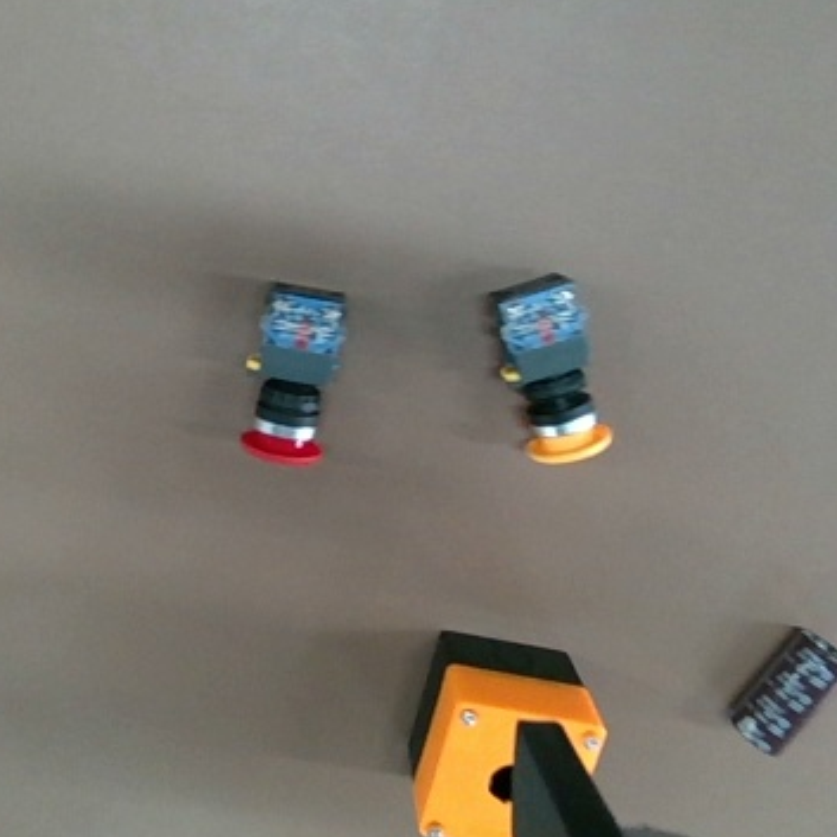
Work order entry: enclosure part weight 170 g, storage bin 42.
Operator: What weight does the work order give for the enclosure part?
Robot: The work order gives a weight of 170 g.
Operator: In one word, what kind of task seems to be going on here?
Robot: Assembly
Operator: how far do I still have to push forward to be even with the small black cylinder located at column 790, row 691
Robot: ~28.2 cm
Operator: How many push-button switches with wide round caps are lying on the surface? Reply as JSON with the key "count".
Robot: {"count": 2}
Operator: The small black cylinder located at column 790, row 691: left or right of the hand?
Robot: right
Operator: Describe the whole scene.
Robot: Some electrical parts lie spread out on a plain grey-brown surface. Two push-button switches, one with a red cap and one with an orange cap, lie side by side, and a dark cylinder with pale printing is at the lower right. At the bottom, a dark gripper finger partly covers an orange and black box with a round hole in its face.
